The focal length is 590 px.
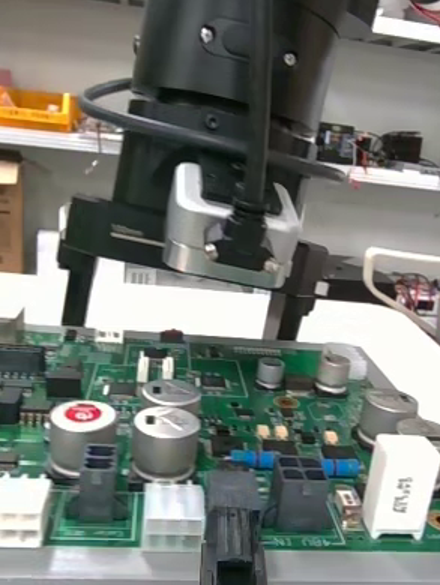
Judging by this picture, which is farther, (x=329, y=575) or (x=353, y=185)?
(x=353, y=185)

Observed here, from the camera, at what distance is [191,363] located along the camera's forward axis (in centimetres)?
25.2

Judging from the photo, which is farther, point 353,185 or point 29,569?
point 353,185

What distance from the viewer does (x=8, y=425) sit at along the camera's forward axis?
19.1cm

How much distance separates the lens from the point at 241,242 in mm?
177

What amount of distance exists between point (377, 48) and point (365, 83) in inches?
6.20

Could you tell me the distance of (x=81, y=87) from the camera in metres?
2.635

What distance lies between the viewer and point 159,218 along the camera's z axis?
257mm

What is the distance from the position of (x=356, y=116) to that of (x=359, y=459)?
9.620 ft

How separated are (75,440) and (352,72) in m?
2.971

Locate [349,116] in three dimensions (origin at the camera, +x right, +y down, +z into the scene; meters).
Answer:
(0.627, -0.847, 2.903)

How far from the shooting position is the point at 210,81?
246 mm

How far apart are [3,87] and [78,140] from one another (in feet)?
1.209

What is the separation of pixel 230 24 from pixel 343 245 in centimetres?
273.4

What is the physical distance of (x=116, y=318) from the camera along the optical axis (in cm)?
72.8

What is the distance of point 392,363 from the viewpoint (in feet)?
2.283

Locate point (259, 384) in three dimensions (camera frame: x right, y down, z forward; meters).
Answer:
(0.016, 0.038, 0.236)

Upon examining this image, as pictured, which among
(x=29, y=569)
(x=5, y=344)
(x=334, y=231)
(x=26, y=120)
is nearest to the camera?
(x=29, y=569)

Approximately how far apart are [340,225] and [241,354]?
8.843 feet

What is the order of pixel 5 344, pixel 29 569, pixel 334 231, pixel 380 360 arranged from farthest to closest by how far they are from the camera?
pixel 334 231 → pixel 380 360 → pixel 5 344 → pixel 29 569

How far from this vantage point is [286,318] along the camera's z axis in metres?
0.286

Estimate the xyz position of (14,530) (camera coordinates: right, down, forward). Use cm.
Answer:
(-4.8, 5.6, 13.4)

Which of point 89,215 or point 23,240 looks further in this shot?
point 23,240
